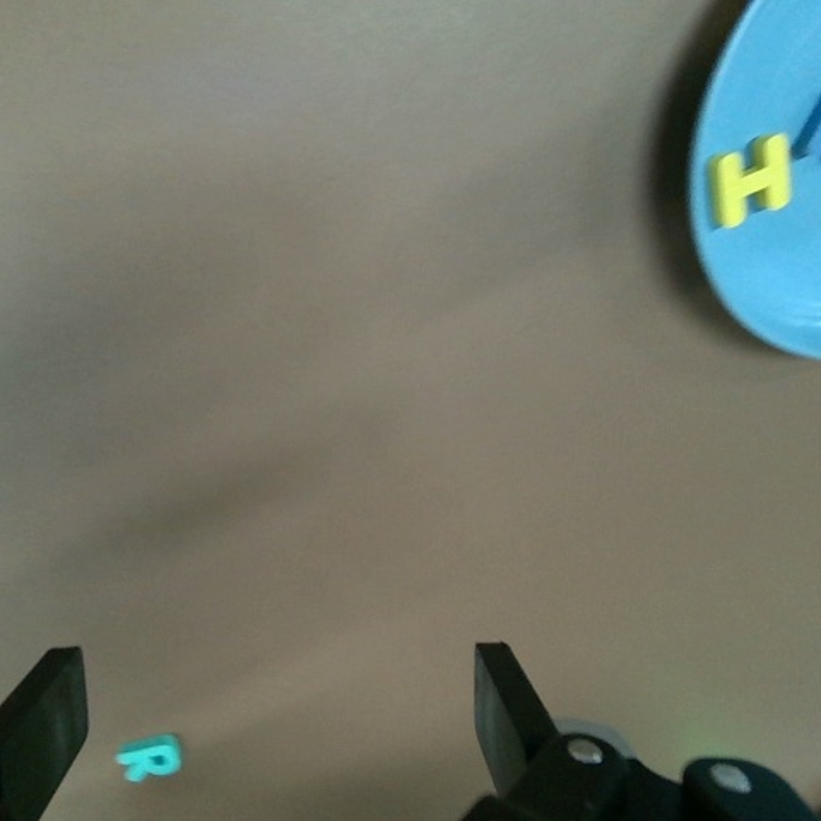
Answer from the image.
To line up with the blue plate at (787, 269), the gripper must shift right.
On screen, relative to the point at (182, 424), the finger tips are lower.
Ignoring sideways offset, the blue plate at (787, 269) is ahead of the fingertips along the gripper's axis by 14.6 centimeters.
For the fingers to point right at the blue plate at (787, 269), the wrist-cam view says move up.
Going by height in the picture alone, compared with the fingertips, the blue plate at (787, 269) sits higher.
